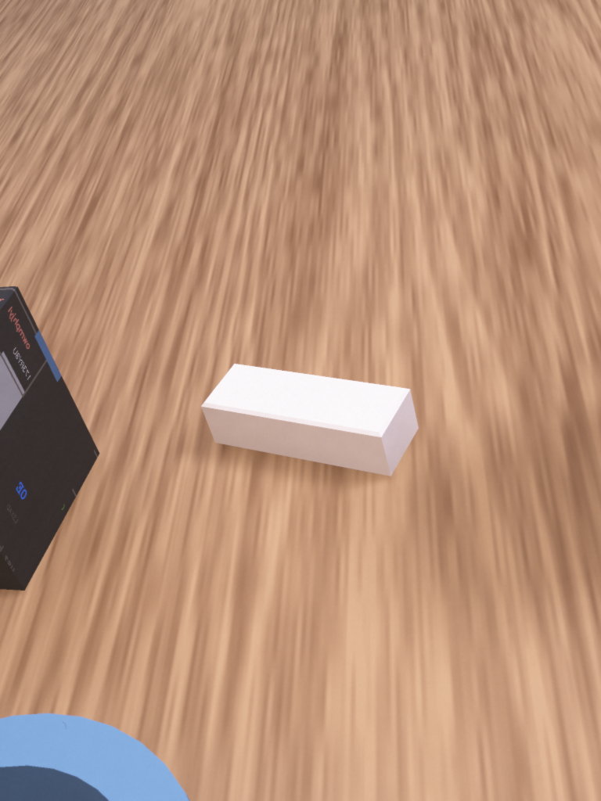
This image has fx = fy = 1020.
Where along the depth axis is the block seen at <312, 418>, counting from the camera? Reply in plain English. About 0.340 m.
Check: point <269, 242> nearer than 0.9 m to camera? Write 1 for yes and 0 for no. 1
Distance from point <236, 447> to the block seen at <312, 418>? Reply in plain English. Around 0.041 m, point to point.
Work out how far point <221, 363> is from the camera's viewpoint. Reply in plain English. I'd say 0.411 m.
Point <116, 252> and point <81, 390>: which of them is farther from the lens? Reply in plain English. Farther: point <116, 252>
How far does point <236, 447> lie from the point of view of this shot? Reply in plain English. 0.369 m, roughly.
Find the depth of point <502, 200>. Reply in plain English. Point <502, 200> sits about 0.455 m away.
